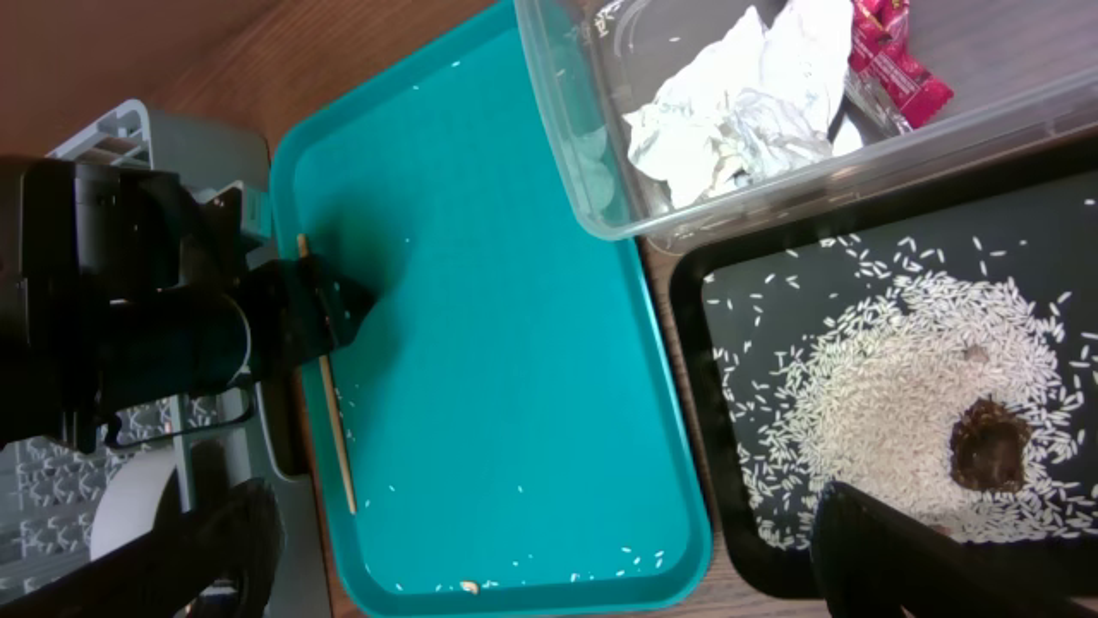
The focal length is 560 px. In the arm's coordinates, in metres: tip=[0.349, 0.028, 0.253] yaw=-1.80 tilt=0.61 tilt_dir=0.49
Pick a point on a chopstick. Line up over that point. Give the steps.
Chopstick: pixel (340, 443)
Going straight down, the gripper lands at: (728, 375)
Offset right in the picture ≈ -0.305 m
Offset up in the picture ≈ -0.073 m
Picture right, in the arm's axes = (cos(yaw), sin(yaw)) = (cos(-1.80), sin(-1.80)) = (-0.227, -0.974)
Picture up, in the arm's axes = (-sin(yaw), cos(yaw)) = (0.974, -0.227)
Move = offset right × picture right + offset up × picture up = -0.305 × (-0.227, -0.974) + (-0.073) × (0.974, -0.227) = (-0.002, 0.314) m
New position = tip + move = (0.349, 0.028) + (-0.002, 0.314) = (0.347, 0.342) m
Length of the move = √((-0.002)² + 0.314²) = 0.314 m
Lined up already (within 0.02 m)? 0.314 ≥ 0.02, so no
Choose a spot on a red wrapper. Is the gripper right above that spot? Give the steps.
Red wrapper: pixel (920, 93)
Going straight down, the gripper lands at: (728, 375)
Offset right in the picture ≈ 0.087 m
Offset up in the picture ≈ 0.133 m
Picture right, in the arm's axes = (cos(yaw), sin(yaw)) = (cos(-1.80), sin(-1.80)) = (-0.227, -0.974)
Picture up, in the arm's axes = (-sin(yaw), cos(yaw)) = (0.974, -0.227)
Move = offset right × picture right + offset up × picture up = 0.087 × (-0.227, -0.974) + 0.133 × (0.974, -0.227) = (0.110, -0.115) m
New position = tip + move = (0.349, 0.028) + (0.110, -0.115) = (0.459, -0.087) m
Length of the move = √(0.110² + (-0.115)²) = 0.159 m
Lined up (within 0.02 m)? 0.159 ≥ 0.02, so no
